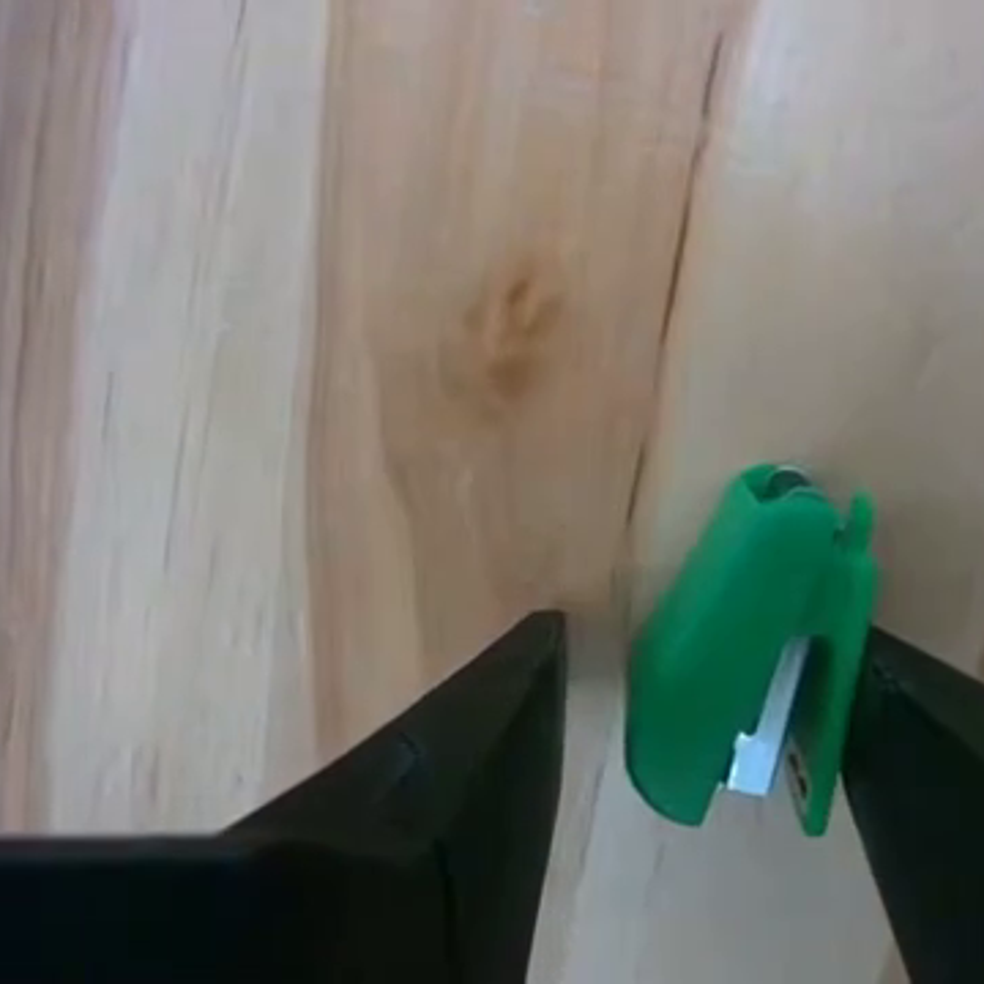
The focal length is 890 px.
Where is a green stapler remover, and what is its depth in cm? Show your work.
Pixel: (747, 657)
Opposite edges: (720, 790), (786, 466)
Span in the image = √((786 − 720)² + (790 − 466)²) = 331 px
Real span ≈ 4.0 cm
Distance = focal length × real span ÷ span in the image = 890 × 4.0 ÷ 331 = 10.8 cm
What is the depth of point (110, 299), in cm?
10.1
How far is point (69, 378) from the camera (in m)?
0.104
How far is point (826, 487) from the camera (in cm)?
11.1
